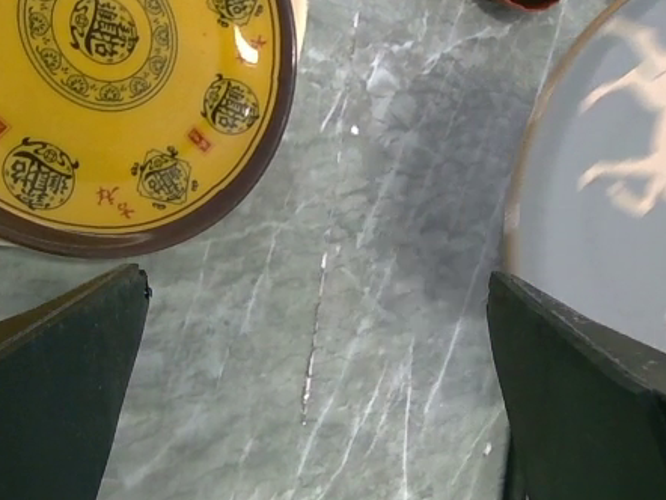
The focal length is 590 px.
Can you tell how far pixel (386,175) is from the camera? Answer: In this image, the depth of pixel (386,175) is roughly 319 millimeters.
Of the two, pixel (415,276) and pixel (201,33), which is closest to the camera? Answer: Of pixel (415,276) and pixel (201,33), the shallower in depth is pixel (201,33).
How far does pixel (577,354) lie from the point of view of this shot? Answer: The camera sees pixel (577,354) at a depth of 92 millimeters.
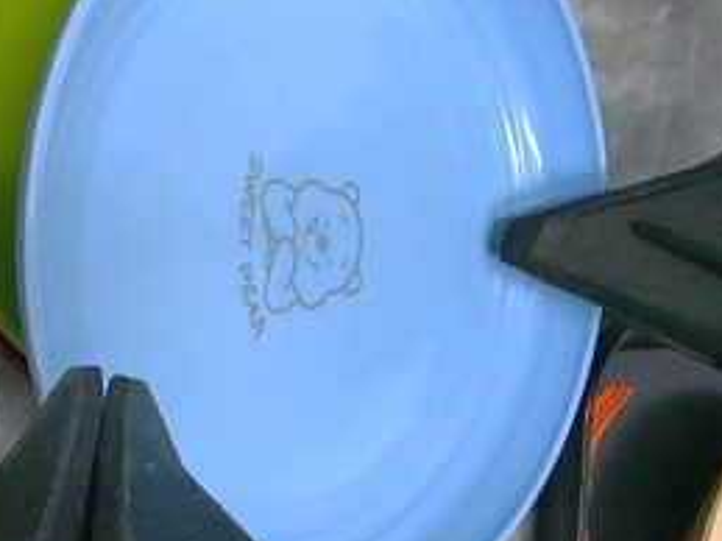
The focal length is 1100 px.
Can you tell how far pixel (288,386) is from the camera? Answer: In this image, the depth of pixel (288,386) is roughly 279 millimeters.
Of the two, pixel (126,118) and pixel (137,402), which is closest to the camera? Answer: Of pixel (126,118) and pixel (137,402), the shallower in depth is pixel (137,402).
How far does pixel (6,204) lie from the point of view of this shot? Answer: The camera sees pixel (6,204) at a depth of 234 millimeters.
